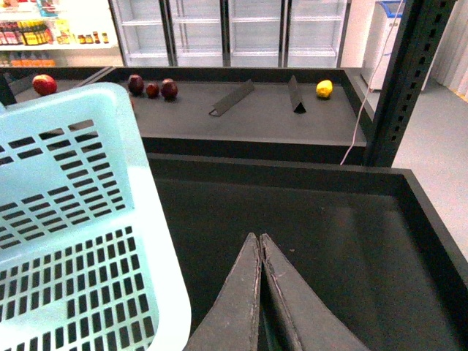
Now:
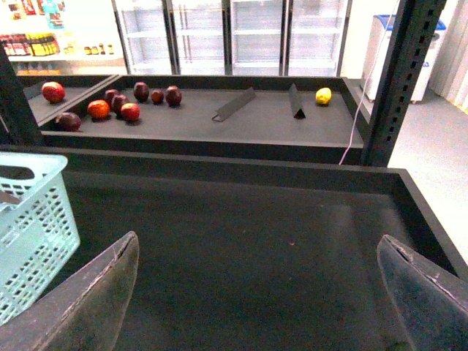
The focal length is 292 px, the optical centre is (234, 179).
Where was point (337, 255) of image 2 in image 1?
[339, 263]
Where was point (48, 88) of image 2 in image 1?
[39, 81]
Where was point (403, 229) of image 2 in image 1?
[407, 234]
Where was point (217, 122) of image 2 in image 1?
[214, 117]
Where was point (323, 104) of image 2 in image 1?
[324, 98]
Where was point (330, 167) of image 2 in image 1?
[332, 167]
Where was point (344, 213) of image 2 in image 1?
[346, 217]
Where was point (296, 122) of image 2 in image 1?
[296, 117]
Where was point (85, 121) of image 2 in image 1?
hidden
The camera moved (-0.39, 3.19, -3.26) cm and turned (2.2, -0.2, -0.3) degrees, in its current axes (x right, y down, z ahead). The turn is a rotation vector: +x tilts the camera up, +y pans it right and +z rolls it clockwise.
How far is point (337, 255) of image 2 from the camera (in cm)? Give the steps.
In image 1: (339, 263)
Lens distortion: small
Corrected for the turn = (339, 263) rotated by (-2.2, 0.2, 0.3) degrees = (341, 276)
Disparity in y = 276 - 255 = 21 px
Pixels from centre = 276 - 179 = 97 px
Depth = (focal length · move down - pixels from centre · move ahead) / disparity = (292 · 3.19 - 97 · (-3.26)) / 21 = (931.48 - (-316.22)) / 21 = 1247.7 / 21 = 59.4 cm
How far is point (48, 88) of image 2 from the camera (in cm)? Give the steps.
In image 1: (39, 81)
Lens distortion: small
Corrected for the turn = (39, 81) rotated by (-2.2, 0.2, 0.3) degrees = (43, 93)
Disparity in x = 43 - 48 = -5 px, too small to triangulate
Estimated depth ≈ 142.4 cm
